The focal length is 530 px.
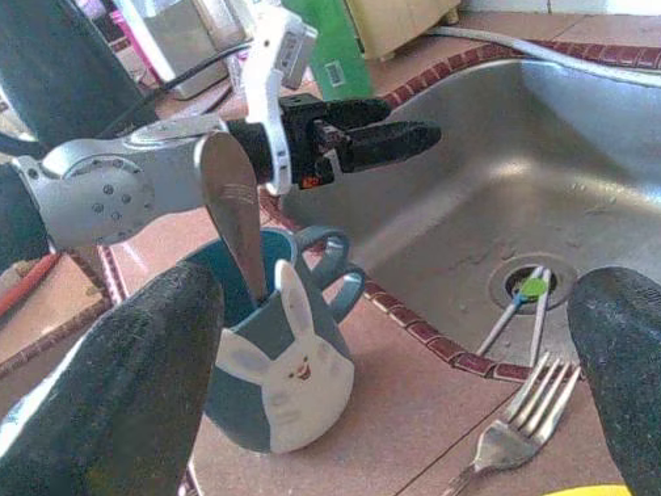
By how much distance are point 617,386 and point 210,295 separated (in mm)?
69

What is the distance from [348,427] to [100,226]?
183 mm

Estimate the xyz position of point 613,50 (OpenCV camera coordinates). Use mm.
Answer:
(262, -183, 476)

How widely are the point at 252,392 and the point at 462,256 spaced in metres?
0.404

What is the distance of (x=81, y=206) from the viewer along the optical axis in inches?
12.18

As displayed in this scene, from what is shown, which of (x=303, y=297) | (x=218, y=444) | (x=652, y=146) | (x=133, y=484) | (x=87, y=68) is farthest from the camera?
(x=87, y=68)

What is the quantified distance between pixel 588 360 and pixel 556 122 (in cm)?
53.8

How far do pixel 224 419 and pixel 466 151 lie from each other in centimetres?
49.5

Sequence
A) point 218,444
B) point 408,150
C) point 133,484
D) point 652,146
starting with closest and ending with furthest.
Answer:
point 133,484, point 218,444, point 408,150, point 652,146

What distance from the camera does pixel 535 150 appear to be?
60.7cm

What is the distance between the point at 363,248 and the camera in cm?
61.4

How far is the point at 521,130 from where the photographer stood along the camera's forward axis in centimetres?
60.5

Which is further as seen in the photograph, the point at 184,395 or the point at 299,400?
the point at 299,400

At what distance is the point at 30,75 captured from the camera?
0.649m

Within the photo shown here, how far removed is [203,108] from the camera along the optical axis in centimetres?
86.6

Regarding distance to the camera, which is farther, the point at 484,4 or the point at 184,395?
the point at 484,4

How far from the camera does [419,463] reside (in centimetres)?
24.3

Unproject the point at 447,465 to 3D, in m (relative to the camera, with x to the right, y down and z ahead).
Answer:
(0.054, 0.100, 0.236)

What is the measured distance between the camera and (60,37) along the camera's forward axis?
0.653m

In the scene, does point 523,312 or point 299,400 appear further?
point 523,312

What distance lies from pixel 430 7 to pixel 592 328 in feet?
2.132

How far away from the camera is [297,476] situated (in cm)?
26.7

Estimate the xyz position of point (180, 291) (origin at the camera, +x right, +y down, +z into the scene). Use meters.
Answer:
(-0.024, 0.007, 0.088)
